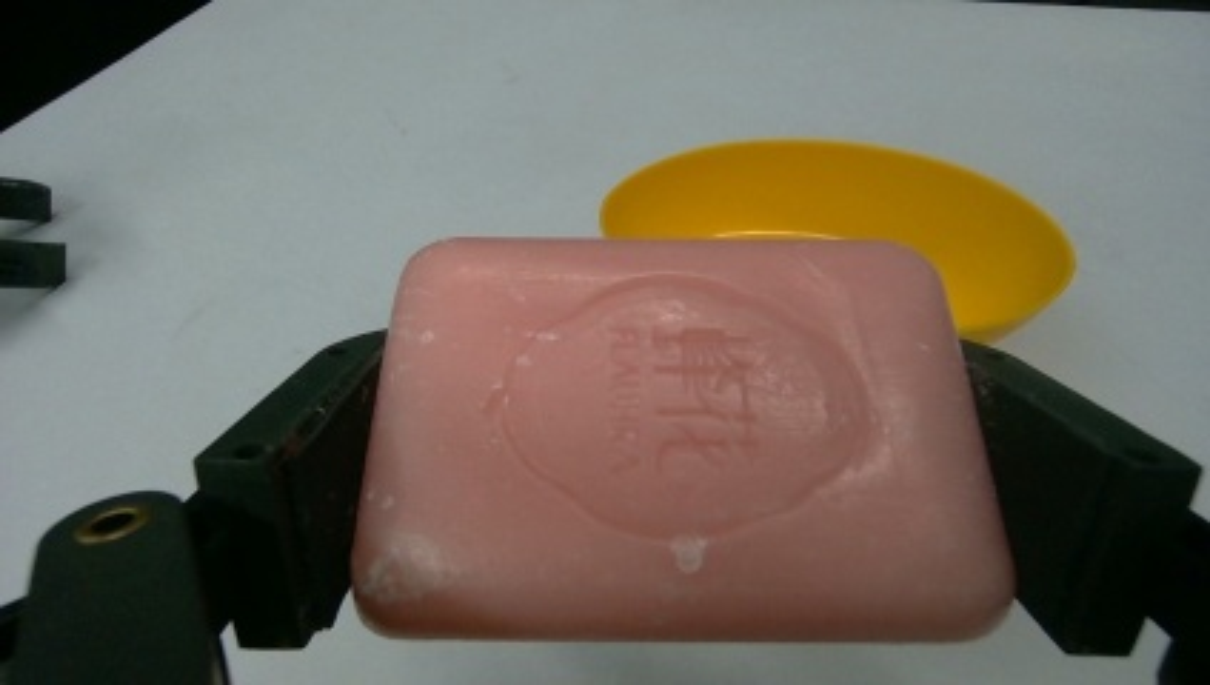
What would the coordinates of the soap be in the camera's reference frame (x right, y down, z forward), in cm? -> (0.9, 1.4, 7.2)
